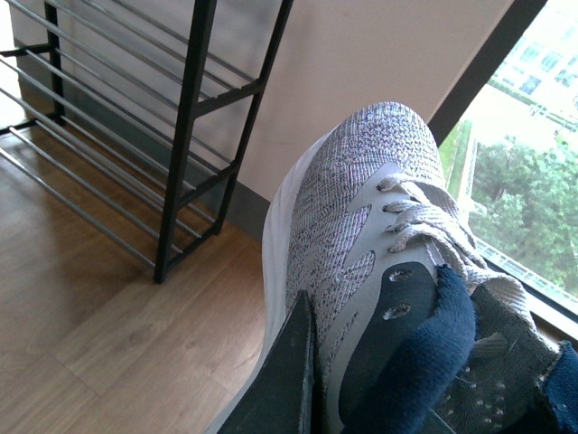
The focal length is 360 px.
Q1. For the navy collar seen at (424, 362) and the spot at pixel (216, 263), which is farther from the camera?
A1. the spot at pixel (216, 263)

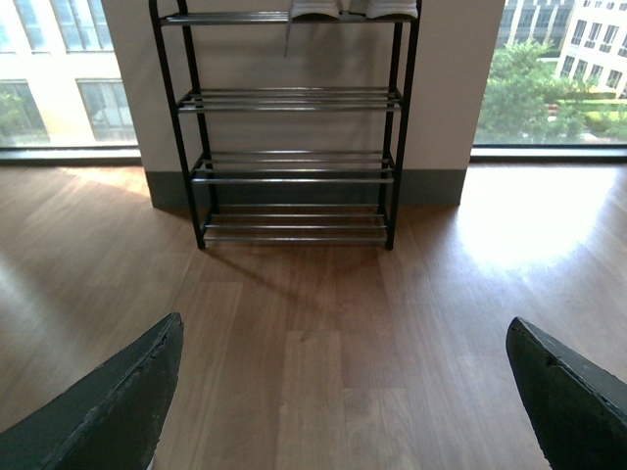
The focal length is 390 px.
Q2. For the spot at pixel (328, 401) and the spot at pixel (24, 206), which is farther from the camera?
A2. the spot at pixel (24, 206)

